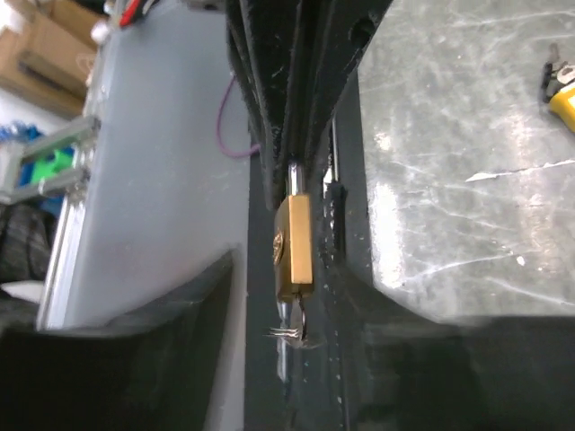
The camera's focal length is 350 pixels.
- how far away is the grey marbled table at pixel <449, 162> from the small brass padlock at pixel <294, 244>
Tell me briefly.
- Best guess: 30.2 cm.
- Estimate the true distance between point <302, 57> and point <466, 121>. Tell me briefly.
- Just about 31.3 cm.
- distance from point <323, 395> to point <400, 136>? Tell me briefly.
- About 28.8 cm apart.
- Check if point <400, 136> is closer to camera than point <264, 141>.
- Nope.
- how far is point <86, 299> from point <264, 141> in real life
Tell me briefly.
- Looks like 57.1 cm.
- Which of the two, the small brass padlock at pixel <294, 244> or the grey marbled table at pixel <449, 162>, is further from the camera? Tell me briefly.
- The farther one is the grey marbled table.
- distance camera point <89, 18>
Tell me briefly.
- Estimated at 202.9 cm.
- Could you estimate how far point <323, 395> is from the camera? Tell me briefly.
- 35.1 cm, roughly.
